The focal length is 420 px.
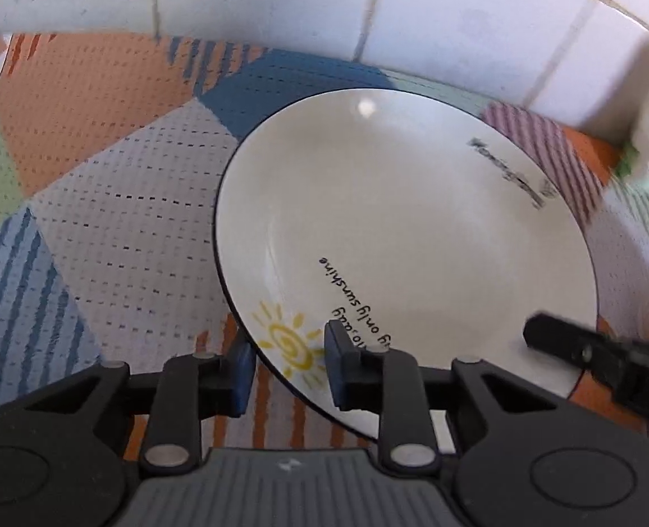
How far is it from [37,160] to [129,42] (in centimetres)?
11.4

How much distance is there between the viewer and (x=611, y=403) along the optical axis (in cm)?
21.8

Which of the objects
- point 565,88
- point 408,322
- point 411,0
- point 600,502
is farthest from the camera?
point 565,88

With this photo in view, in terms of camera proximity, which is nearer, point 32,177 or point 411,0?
point 32,177

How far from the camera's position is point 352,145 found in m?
0.196

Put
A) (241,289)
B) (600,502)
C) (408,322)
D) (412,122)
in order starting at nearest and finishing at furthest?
(600,502), (241,289), (408,322), (412,122)

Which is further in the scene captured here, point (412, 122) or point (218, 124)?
point (218, 124)

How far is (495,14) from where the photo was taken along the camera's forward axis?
0.790ft

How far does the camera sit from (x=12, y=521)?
38 millimetres

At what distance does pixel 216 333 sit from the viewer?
191 mm

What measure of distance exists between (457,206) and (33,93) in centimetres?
28.0

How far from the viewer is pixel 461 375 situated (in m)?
0.092

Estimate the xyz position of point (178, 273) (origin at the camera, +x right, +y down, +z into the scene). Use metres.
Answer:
(-0.072, 0.005, 0.199)

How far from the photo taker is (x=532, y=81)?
289 mm

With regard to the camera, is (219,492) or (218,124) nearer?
(219,492)

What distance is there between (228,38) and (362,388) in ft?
0.873

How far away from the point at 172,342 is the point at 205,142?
0.389 ft

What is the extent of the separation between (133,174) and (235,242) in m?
0.101

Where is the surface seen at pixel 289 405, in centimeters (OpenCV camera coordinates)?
(-1.5, 6.5, 18.4)

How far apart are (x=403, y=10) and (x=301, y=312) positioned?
0.717 ft

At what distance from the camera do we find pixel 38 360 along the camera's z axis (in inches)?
6.47

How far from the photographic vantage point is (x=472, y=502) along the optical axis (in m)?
0.052

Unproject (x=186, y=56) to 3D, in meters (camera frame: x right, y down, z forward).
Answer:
(-0.094, -0.143, 0.255)
